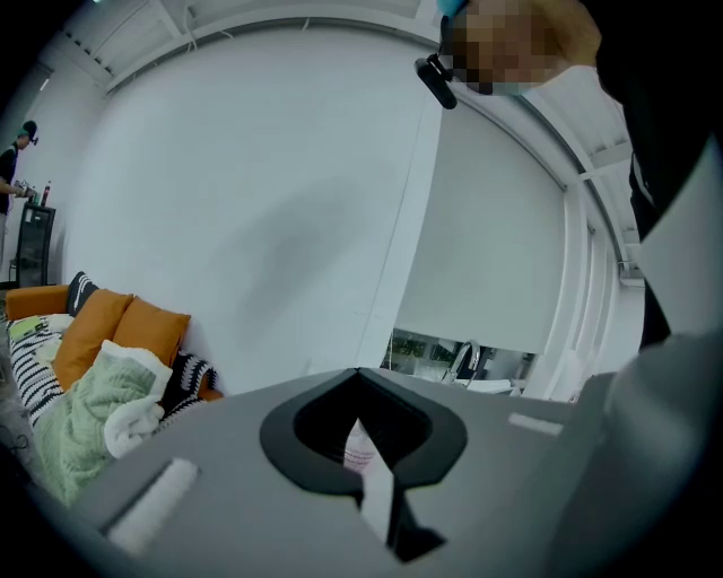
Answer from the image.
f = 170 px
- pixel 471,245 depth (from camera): 0.764 m
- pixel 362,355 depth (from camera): 0.563 m
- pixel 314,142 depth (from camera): 0.499 m
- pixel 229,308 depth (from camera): 0.507 m
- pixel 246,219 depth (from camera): 0.495 m
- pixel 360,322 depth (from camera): 0.555 m
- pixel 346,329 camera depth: 0.552 m
